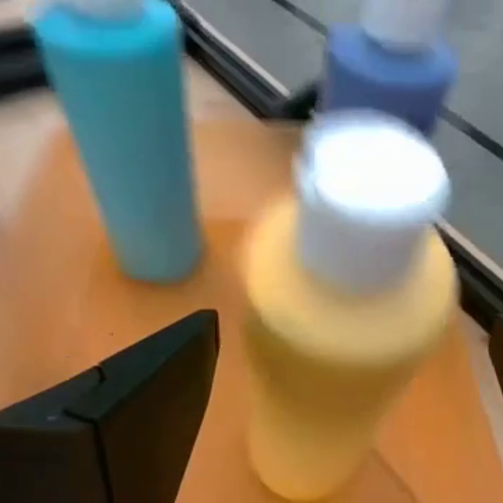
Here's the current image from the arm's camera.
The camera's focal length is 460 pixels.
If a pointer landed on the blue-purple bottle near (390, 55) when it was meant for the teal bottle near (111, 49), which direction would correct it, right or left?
left
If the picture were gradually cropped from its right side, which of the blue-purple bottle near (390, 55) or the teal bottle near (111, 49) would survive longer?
the teal bottle
